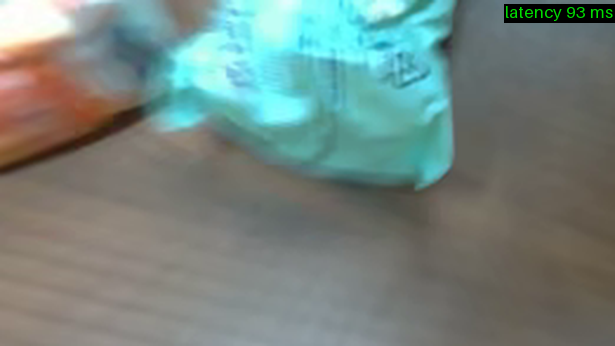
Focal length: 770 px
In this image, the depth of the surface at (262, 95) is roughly 20 centimetres.
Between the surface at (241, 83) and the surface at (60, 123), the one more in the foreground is the surface at (241, 83).
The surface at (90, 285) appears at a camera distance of 23 centimetres.
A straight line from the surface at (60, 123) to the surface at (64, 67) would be 3 centimetres long.
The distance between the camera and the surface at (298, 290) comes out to 22 centimetres.
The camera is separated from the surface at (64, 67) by 21 centimetres.
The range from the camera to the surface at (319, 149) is 21 centimetres.
